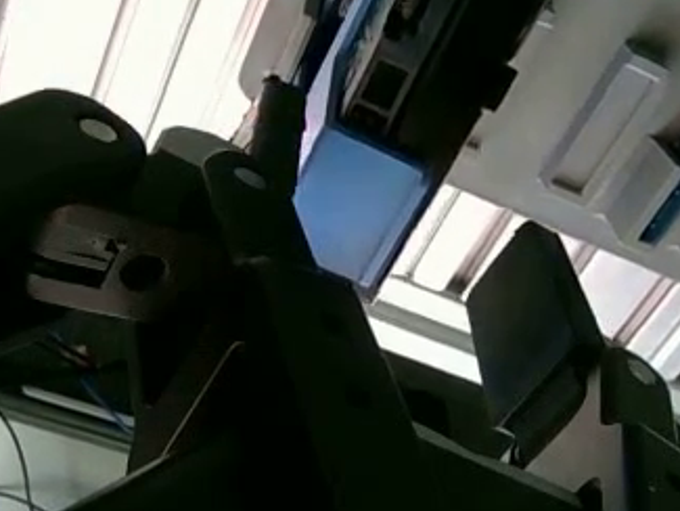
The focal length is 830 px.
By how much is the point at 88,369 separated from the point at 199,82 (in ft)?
3.322

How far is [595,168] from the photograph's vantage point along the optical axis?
30.1 cm

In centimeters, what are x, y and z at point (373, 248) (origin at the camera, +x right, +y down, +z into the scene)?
(0.6, -0.1, 15.3)

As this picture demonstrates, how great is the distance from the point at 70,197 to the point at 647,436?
7.2 cm

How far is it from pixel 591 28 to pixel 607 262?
0.337ft

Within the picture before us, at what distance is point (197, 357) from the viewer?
0.098 meters

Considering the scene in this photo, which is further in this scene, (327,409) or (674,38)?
(674,38)

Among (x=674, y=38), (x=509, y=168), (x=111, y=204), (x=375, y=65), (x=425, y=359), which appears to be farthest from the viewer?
(x=425, y=359)

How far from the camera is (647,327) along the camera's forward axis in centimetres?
35.7

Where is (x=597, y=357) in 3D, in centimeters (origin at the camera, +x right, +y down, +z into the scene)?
(3.8, 1.5, 12.1)

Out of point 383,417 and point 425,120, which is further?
point 425,120

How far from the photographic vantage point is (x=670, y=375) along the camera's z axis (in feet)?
1.214

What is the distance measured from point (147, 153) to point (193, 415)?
0.035 metres

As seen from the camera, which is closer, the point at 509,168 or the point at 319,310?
the point at 319,310

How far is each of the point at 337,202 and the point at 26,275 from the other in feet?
0.214

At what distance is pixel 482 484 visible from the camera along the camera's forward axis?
0.284 feet

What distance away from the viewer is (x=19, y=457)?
1.296m

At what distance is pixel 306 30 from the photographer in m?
0.269

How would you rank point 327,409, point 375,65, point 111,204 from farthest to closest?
1. point 375,65
2. point 111,204
3. point 327,409

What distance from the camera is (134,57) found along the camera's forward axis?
0.970ft

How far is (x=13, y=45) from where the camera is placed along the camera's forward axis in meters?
0.293

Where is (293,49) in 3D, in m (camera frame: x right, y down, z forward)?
(-0.015, -0.068, 0.272)
